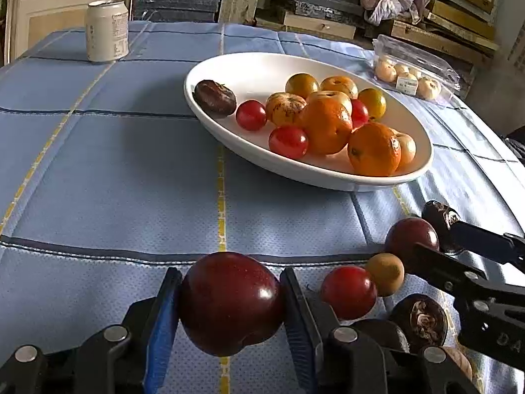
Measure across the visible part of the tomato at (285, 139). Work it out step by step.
Real size ≈ 3.0 cm
Edges: (270, 134), (307, 147)
Size in pixels = √((307 - 270)² + (147 - 134)²) = 39 px
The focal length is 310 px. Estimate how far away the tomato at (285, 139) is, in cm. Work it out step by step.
Depth = focal length · real size / size in pixels = 310 · 3.0 / 39 = 23.8 cm
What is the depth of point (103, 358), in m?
0.066
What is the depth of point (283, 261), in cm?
18.7
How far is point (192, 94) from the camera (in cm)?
26.0
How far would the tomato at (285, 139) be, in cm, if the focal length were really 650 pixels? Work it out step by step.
Depth = focal length · real size / size in pixels = 650 · 3.0 / 39 = 50.0 cm
